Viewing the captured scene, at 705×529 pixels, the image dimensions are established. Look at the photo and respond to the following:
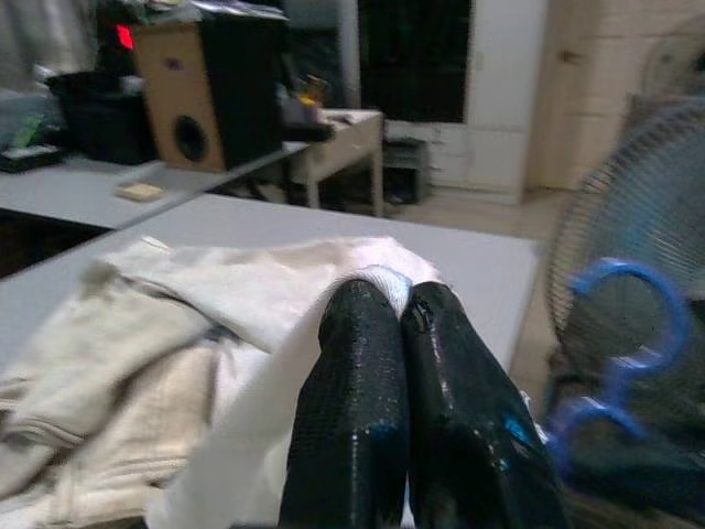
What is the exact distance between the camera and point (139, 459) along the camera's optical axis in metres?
0.291

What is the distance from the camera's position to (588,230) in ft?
2.091

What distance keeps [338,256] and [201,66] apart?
67.8 centimetres

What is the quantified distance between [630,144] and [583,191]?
8.4cm

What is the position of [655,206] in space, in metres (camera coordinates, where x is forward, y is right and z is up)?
(0.563, 0.382, 0.071)

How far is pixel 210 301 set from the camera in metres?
0.414

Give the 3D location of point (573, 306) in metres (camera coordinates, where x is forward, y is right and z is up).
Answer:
(0.653, 0.320, -0.065)

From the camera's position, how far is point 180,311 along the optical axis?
40.2cm

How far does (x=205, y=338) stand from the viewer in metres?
0.393

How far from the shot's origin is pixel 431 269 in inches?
22.73

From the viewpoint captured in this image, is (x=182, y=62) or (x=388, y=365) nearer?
(x=388, y=365)

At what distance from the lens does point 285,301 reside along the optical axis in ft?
1.473

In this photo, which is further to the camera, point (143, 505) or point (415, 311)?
point (143, 505)

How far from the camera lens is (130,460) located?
28.8cm

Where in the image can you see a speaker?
(209, 104)

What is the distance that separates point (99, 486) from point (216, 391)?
0.303 feet

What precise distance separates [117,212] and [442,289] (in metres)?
0.965

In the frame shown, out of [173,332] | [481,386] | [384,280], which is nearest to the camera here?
[481,386]
